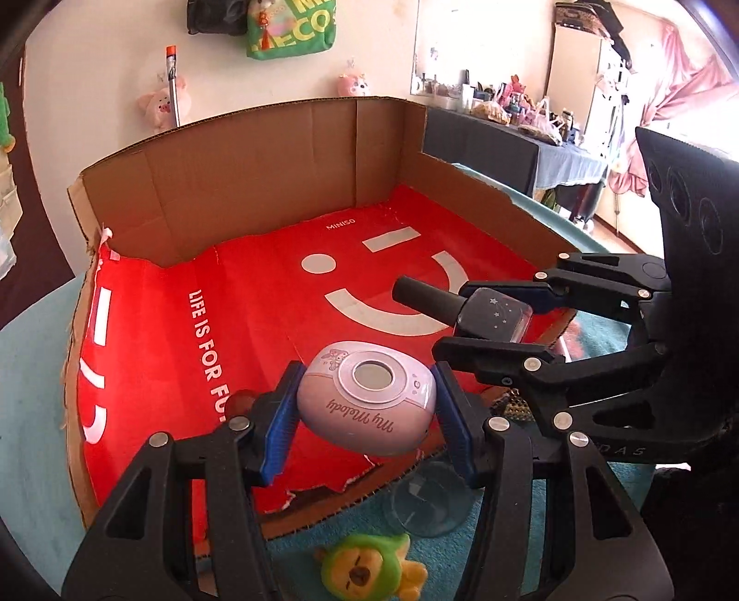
What is the distance between the camera and pixel column 452, row 107? Use cm. 115.9
depth from camera for pixel column 453, row 475
Use cm. 13.5
Pixel column 391, row 180 or pixel column 502, row 214: which one is farther away from the camera? pixel column 391, row 180
